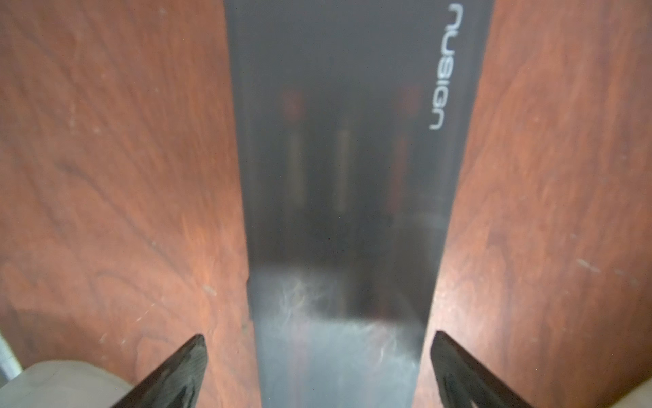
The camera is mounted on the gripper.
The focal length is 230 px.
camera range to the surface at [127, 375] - 141 millimeters
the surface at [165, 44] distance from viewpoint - 85 millimeters
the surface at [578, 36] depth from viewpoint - 78 millimeters
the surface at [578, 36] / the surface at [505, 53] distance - 23 millimeters
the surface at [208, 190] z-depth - 102 millimeters
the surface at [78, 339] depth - 134 millimeters
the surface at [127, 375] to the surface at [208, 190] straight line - 131 millimeters
